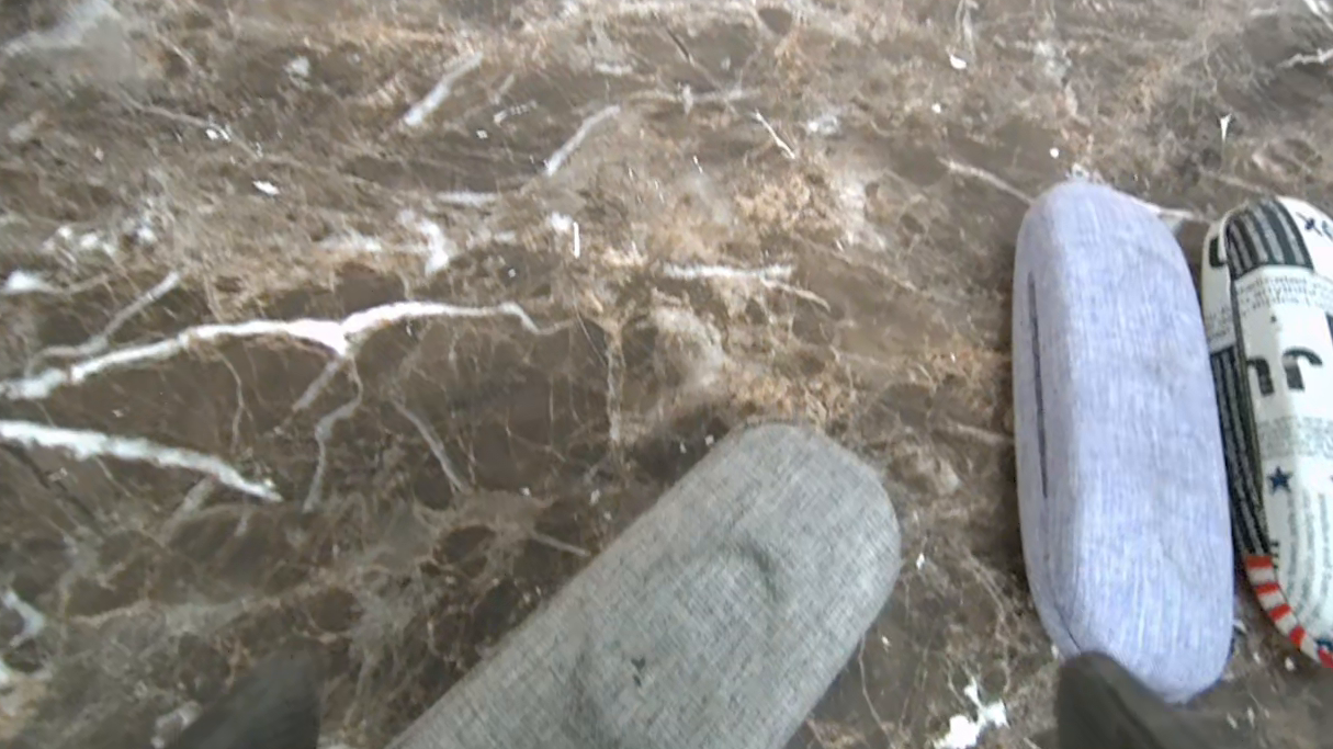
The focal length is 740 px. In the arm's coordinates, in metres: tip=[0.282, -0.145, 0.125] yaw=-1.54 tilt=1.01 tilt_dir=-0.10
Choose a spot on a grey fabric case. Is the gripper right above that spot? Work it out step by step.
Grey fabric case: at (631, 682)
Where the gripper would land: (607, 717)
Error right in the image ≈ 0.005 m
Error up in the image ≈ 0.007 m
Image right, in the arm's axes = (cos(yaw), sin(yaw)) = (cos(-1.54), sin(-1.54)) = (0.031, -1.000)
Image up, in the arm's axes = (-sin(yaw), cos(yaw)) = (1.000, 0.031)
Move = error right * image right + error up * image up = 0.005 * (0.031, -1.000) + 0.007 * (1.000, 0.031) = (0.007, -0.005) m
Target = tip + move = (0.282, -0.145) + (0.007, -0.005) = (0.289, -0.150) m
Length of the move = sqrt(0.007^2 + (-0.005)^2) = 0.009 m
Lined up (within 0.02 m)? 0.009 < 0.02, so yes
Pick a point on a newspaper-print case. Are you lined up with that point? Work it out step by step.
Newspaper-print case: at (1310, 422)
Where the gripper would land: (607, 717)
Error right in the image ≈ 0.221 m
Error up in the image ≈ 0.077 m
Image right, in the arm's axes = (cos(yaw), sin(yaw)) = (cos(-1.54), sin(-1.54)) = (0.031, -1.000)
Image up, in the arm's axes = (-sin(yaw), cos(yaw)) = (1.000, 0.031)
Move = error right * image right + error up * image up = 0.221 * (0.031, -1.000) + 0.077 * (1.000, 0.031) = (0.084, -0.219) m
Target = tip + move = (0.282, -0.145) + (0.084, -0.219) = (0.366, -0.364) m
Length of the move = sqrt(0.084^2 + (-0.219)^2) = 0.235 m
Lined up (within 0.02 m)? 0.235 >= 0.02, so no
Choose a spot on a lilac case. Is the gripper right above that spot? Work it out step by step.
Lilac case: at (1114, 422)
Where the gripper would land: (607, 717)
Error right in the image ≈ 0.147 m
Error up in the image ≈ 0.071 m
Image right, in the arm's axes = (cos(yaw), sin(yaw)) = (cos(-1.54), sin(-1.54)) = (0.031, -1.000)
Image up, in the arm's axes = (-sin(yaw), cos(yaw)) = (1.000, 0.031)
Move = error right * image right + error up * image up = 0.147 * (0.031, -1.000) + 0.071 * (1.000, 0.031) = (0.076, -0.145) m
Target = tip + move = (0.282, -0.145) + (0.076, -0.145) = (0.358, -0.290) m
Length of the move = sqrt(0.076^2 + (-0.145)^2) = 0.164 m
Lined up (within 0.02 m)? 0.164 >= 0.02, so no
